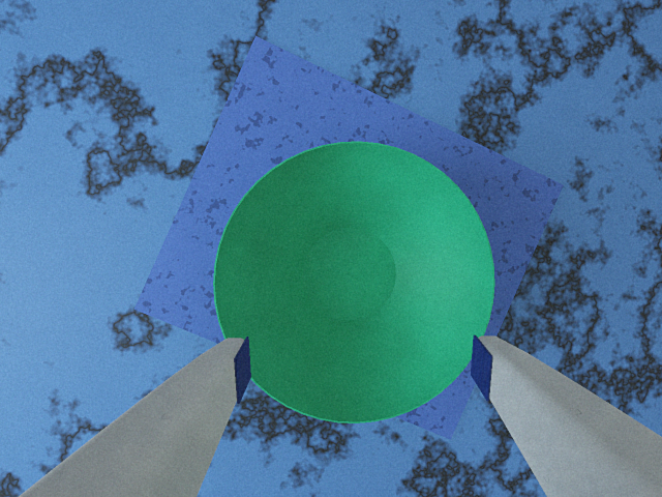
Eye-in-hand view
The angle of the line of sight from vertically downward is 2°.
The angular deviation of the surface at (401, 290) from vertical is 50°.
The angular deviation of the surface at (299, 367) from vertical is 40°.
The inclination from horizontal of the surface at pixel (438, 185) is 64°.
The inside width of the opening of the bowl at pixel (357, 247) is 233 mm.
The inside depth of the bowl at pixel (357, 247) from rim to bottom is 82 mm.
